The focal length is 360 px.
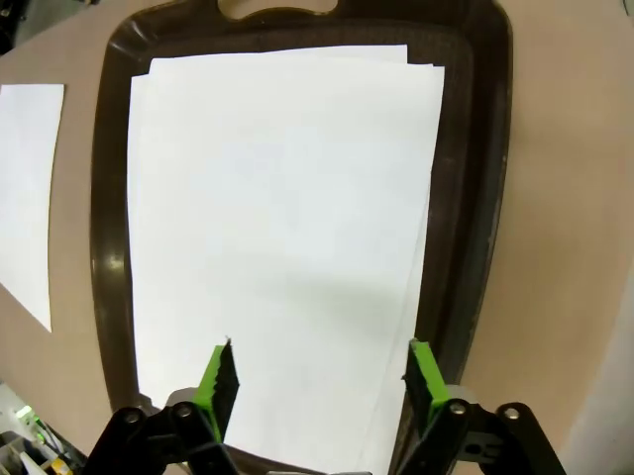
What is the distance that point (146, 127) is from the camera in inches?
9.56

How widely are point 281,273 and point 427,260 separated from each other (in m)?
0.09

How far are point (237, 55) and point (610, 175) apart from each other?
24.9 cm

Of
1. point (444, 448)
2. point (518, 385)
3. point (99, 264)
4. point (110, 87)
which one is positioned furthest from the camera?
point (99, 264)

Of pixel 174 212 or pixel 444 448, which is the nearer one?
pixel 444 448

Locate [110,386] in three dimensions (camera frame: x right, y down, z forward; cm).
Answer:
(-20.1, 13.4, 28.6)

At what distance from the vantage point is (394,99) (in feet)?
0.62

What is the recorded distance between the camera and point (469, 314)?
19.0 cm

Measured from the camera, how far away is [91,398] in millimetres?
347

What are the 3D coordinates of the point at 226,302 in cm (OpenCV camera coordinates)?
(-6.6, 3.9, 24.8)

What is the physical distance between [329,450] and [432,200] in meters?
0.20

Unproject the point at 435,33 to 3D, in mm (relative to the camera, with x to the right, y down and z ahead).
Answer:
(67, -124, 173)

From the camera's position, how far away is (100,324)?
0.895ft

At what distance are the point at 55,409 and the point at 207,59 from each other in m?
0.53

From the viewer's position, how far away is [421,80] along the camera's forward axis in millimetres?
183

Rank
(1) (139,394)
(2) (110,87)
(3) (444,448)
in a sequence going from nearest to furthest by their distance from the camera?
(3) (444,448) < (2) (110,87) < (1) (139,394)

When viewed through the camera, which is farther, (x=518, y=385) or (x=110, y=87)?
(x=110, y=87)

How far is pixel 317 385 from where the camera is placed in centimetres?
23.7

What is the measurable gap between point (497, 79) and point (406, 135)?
0.202 ft

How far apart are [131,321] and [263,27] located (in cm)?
26.0

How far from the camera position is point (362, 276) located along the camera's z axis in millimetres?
214

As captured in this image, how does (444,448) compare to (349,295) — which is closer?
(444,448)

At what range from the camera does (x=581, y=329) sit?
17.6 centimetres
